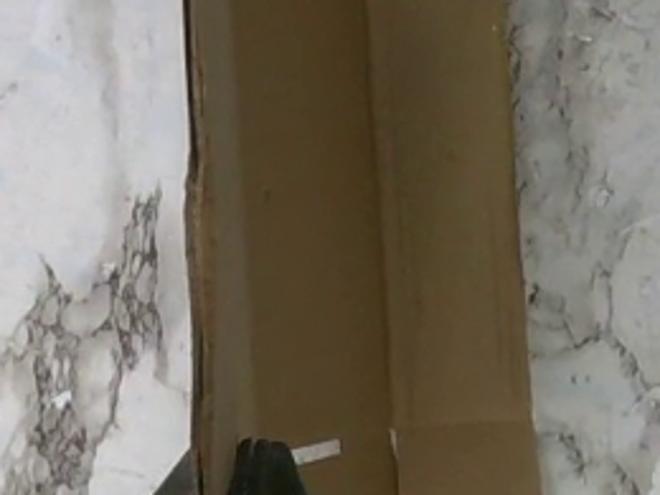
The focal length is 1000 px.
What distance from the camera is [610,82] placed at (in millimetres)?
338

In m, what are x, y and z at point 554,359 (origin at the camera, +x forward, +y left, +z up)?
(0.333, -0.075, -0.038)

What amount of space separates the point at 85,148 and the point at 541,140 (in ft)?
0.58

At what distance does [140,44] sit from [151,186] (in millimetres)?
56

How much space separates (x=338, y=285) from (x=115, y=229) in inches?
4.53

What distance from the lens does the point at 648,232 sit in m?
0.33

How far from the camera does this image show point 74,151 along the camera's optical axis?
0.40 meters

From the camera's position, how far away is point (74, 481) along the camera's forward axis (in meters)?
0.38

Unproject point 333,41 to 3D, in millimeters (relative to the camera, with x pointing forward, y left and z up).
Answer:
(327, -1, 65)

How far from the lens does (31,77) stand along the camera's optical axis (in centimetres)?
40.9

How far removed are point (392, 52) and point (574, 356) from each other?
0.389 feet

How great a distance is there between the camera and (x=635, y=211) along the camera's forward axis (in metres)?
0.33

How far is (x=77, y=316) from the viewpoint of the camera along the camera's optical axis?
39.1cm

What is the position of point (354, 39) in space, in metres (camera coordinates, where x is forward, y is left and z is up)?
(0.337, -0.008, 0.068)

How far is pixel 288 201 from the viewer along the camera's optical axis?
0.978 feet

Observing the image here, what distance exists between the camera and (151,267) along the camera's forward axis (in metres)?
0.38

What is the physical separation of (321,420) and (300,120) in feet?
0.30

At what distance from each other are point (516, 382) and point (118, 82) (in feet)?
0.64
